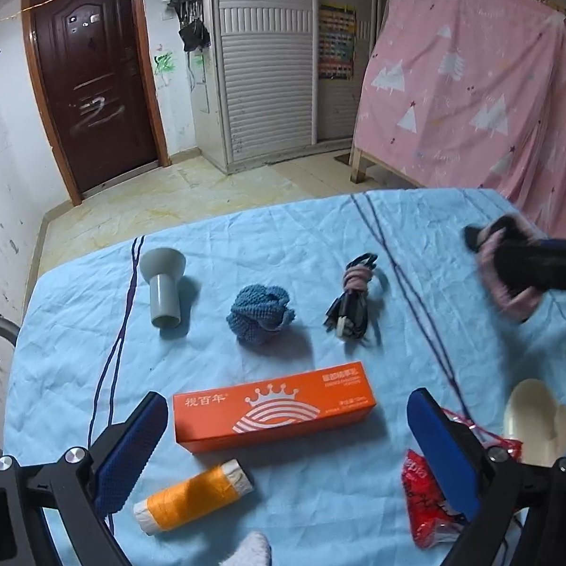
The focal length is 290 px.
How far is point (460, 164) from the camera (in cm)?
112.1
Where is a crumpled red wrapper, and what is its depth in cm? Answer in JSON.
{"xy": [425, 501], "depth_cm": 9.9}
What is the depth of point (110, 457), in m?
0.066
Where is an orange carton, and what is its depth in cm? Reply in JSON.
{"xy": [274, 411], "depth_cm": 12.0}
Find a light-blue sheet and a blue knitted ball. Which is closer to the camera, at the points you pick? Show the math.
Light-blue sheet: at (293, 237), depth ≈ 23.0 cm
Blue knitted ball: at (260, 313), depth ≈ 15.1 cm
Depths: 15.1 < 23.0
Closer to the camera: blue knitted ball
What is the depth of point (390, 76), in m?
1.150
